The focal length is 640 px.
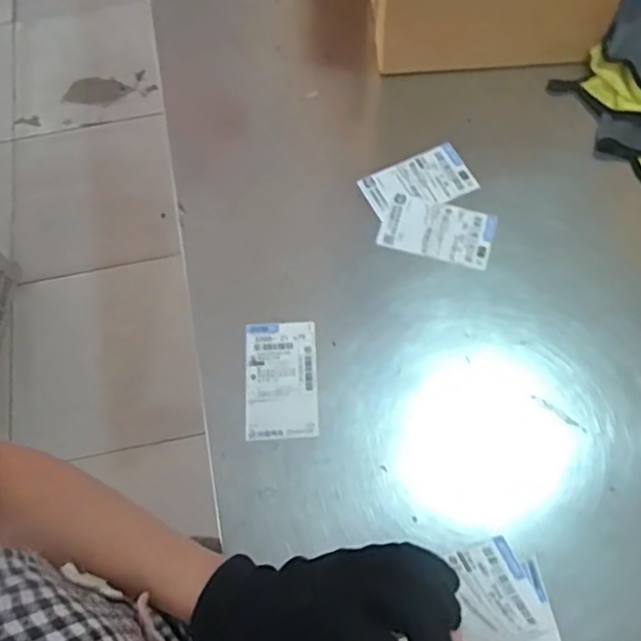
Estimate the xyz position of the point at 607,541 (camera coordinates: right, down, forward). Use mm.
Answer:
(277, 213, 615)

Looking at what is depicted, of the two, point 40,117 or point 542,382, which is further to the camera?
point 40,117

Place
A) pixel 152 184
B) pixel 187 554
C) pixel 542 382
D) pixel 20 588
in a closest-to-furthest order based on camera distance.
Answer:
pixel 20 588 → pixel 187 554 → pixel 542 382 → pixel 152 184

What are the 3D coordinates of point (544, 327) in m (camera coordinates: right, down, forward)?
(0.251, 0.007, 0.715)

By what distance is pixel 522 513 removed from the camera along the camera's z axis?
0.631m

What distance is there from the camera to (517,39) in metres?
0.794

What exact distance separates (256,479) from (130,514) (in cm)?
25.1

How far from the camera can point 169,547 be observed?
0.396m

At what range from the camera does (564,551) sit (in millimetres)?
615

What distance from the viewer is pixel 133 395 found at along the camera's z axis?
1483mm

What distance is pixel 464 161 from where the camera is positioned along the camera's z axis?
79.8 cm

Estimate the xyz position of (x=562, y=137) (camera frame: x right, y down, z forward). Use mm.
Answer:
(307, -232, 808)

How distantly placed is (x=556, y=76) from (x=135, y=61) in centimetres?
139.1

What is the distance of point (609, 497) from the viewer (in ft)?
2.081

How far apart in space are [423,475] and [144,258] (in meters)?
1.176

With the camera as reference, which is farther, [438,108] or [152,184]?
[152,184]

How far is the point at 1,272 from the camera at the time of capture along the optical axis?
1555 mm

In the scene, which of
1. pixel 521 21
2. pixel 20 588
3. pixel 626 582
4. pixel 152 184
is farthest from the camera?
pixel 152 184

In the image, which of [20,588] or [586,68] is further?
[586,68]

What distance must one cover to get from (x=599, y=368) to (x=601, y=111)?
34.4 cm

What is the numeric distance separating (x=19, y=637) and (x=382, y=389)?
1.545ft

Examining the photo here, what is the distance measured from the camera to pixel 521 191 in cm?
78.4

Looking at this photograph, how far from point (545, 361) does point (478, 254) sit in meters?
0.145
